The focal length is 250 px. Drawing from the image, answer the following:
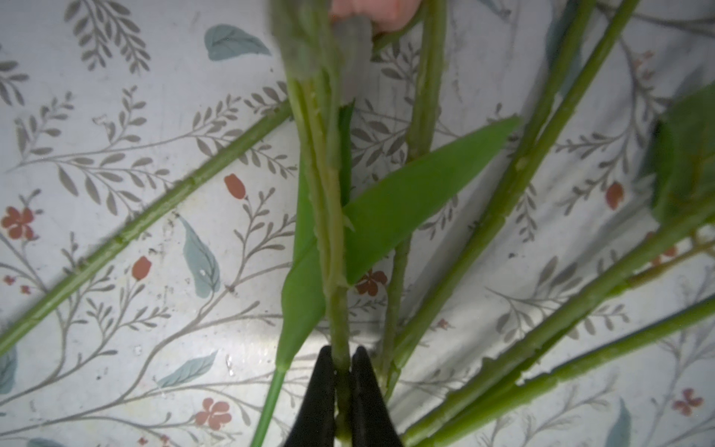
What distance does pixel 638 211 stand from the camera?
0.104 meters

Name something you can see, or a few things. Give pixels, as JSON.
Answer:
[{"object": "long leaf", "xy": [418, 194]}]

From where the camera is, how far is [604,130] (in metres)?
0.099

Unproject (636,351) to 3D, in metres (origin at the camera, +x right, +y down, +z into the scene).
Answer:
(0.134, 0.057, 0.115)

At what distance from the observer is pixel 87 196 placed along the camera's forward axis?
97mm

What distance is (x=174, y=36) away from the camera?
0.090m

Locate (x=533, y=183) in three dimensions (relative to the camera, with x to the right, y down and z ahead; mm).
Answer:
(77, -13, 101)

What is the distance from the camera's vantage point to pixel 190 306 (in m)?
0.105

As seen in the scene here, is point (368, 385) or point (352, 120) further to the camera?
point (352, 120)

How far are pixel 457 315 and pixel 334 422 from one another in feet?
0.215

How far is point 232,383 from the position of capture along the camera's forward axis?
0.111 m

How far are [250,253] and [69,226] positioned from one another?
0.071 m

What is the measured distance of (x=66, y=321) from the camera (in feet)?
0.341

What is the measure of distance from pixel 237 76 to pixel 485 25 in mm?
93

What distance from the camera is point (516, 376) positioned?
10.2cm

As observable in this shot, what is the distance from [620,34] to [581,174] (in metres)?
0.048

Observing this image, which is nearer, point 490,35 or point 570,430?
point 490,35
